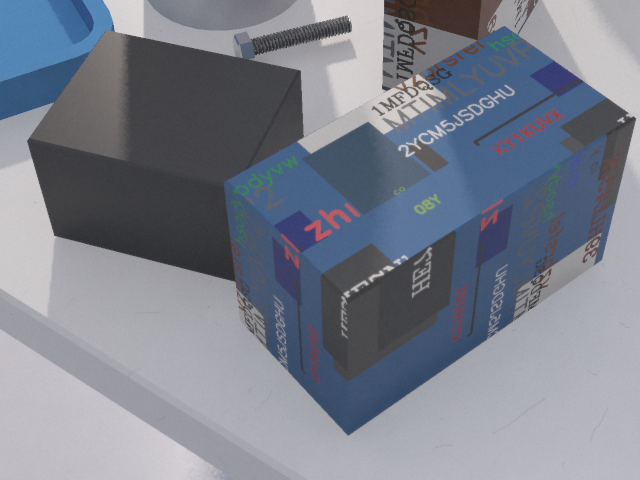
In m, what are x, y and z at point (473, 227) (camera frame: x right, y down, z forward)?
(0.046, -0.004, 0.360)

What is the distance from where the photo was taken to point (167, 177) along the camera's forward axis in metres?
0.405

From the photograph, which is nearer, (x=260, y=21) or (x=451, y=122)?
(x=451, y=122)

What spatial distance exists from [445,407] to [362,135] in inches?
3.77

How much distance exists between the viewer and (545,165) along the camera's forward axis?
1.220 feet

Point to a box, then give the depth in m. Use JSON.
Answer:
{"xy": [424, 222], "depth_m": 0.357}

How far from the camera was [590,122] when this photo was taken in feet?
1.260

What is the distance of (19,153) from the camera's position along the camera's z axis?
1.591 ft

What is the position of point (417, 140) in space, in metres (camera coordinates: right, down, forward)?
(0.031, -0.032, 0.381)

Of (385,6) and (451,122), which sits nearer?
(451,122)

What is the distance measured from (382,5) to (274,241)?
21.5cm

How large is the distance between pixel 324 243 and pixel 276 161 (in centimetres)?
3.8

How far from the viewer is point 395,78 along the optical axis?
0.496 metres

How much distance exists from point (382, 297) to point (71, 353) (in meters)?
0.138

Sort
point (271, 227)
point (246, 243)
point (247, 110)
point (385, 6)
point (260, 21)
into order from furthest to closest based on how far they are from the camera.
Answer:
point (260, 21), point (385, 6), point (247, 110), point (246, 243), point (271, 227)

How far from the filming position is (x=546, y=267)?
1.352 ft

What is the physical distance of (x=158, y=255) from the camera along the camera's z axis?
441mm

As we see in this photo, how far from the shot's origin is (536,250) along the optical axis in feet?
1.308
